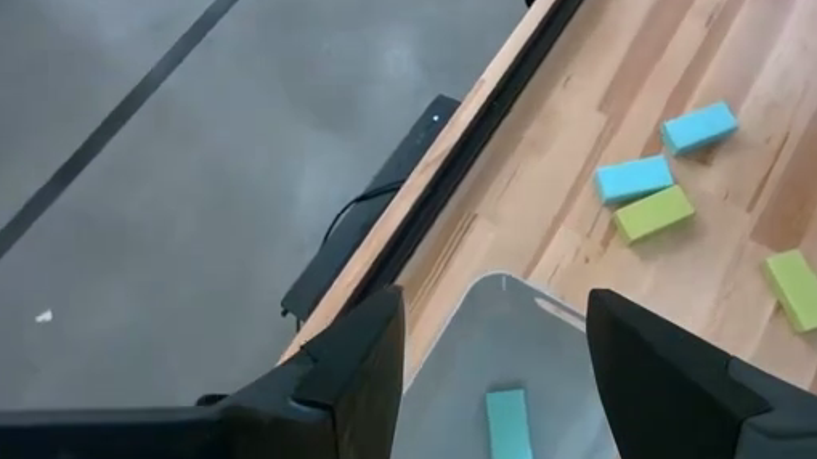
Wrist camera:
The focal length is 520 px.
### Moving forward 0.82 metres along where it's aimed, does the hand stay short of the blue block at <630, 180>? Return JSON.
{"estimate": false}

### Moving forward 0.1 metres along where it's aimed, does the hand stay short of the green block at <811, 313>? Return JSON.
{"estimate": true}

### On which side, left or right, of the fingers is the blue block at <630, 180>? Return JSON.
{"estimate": "right"}

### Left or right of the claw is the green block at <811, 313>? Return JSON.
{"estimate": "right"}

